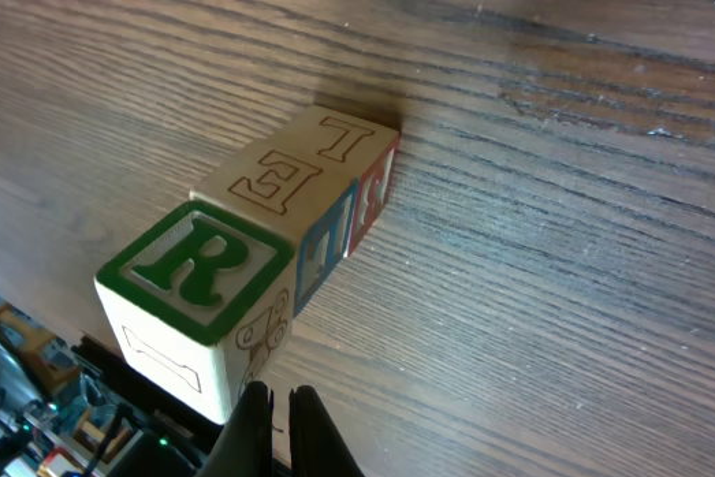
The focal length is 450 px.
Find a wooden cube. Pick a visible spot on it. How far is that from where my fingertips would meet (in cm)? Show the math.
Where the fingertips would meet: at (292, 407), depth ≈ 9.5 cm
Wooden cube: at (194, 287), depth ≈ 8.5 cm
Ahead = object depth − fingertip depth = 8.5 − 9.5 = -1.0 cm
Right of the fingertips ≈ -1.9 cm
Down from the fingertips ≈ -2.7 cm
Total distance = √(ahead² + right² + down²) = √((-1.0)² + (-1.9)² + (-2.7)²) = 3.4 cm
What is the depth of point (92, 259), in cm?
32.3
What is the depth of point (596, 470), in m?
0.171
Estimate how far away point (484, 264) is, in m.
0.143
